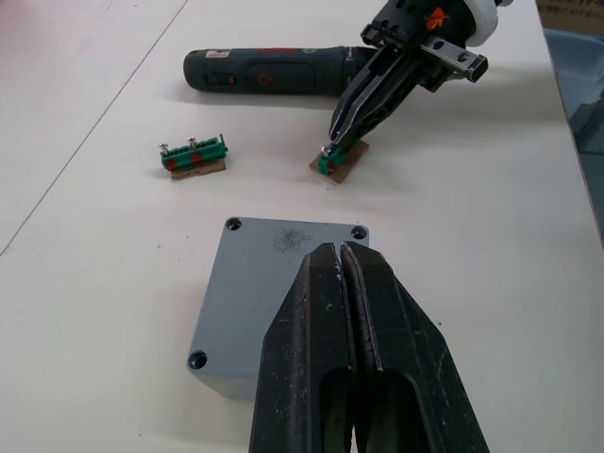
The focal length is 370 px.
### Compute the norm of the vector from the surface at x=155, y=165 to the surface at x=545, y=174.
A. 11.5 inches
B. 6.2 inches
A

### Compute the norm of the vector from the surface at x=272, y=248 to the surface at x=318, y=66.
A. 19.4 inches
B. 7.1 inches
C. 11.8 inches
B

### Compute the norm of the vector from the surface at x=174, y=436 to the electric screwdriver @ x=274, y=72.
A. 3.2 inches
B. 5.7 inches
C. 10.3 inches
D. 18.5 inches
C

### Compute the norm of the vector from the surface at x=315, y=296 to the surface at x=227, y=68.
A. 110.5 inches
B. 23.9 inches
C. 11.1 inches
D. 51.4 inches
C

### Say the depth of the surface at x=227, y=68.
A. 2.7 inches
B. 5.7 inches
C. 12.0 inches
C

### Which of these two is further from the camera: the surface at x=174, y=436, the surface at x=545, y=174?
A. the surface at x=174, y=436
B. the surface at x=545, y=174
B

